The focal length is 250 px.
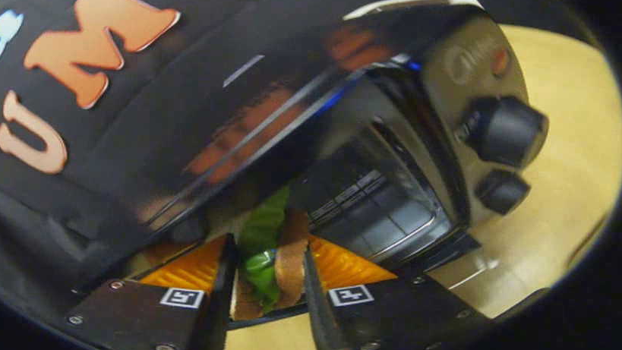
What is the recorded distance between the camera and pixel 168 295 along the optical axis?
0.218 ft

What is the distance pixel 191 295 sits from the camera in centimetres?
7.0

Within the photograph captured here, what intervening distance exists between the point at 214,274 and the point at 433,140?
0.119m

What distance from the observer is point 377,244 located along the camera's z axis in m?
0.201

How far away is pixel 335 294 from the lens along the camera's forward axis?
80mm

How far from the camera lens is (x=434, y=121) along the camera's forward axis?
101 millimetres

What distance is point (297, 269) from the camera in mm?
117

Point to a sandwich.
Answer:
(270, 251)

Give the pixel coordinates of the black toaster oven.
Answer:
(380, 119)

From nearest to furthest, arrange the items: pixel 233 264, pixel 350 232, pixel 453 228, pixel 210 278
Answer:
pixel 210 278, pixel 233 264, pixel 453 228, pixel 350 232

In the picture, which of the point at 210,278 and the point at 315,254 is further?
the point at 315,254

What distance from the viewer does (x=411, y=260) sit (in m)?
0.178

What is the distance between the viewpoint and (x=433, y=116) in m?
0.100

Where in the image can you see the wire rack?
[380,213]

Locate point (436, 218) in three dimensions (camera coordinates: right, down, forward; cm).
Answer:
(10.0, 4.1, 17.7)

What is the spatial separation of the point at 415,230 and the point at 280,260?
12.1 cm

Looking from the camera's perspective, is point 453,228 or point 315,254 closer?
point 315,254

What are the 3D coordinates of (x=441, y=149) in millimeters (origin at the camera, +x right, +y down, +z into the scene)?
(65, -12, 111)

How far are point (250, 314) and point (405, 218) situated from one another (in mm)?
143

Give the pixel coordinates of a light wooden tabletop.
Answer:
(563, 171)
